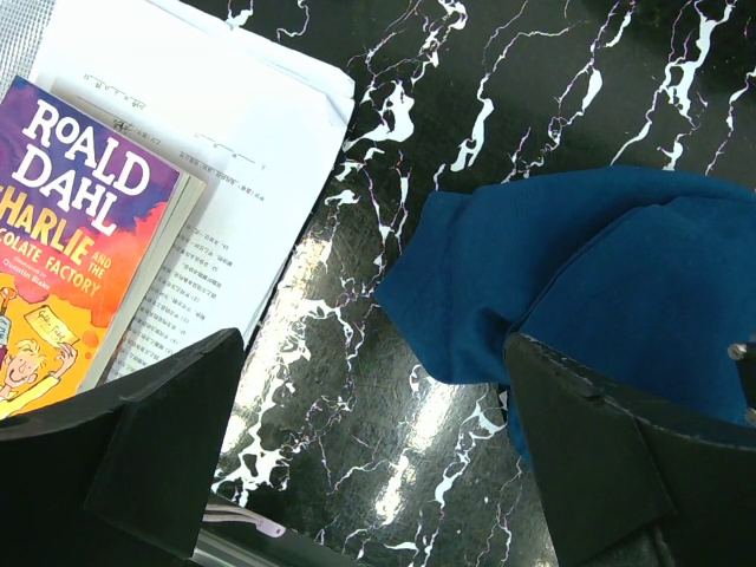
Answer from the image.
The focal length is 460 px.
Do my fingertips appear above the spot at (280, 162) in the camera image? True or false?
False

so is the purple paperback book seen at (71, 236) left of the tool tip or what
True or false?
True

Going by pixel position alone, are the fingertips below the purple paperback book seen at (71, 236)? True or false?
True

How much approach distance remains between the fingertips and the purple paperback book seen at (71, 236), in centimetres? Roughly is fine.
About 12 centimetres

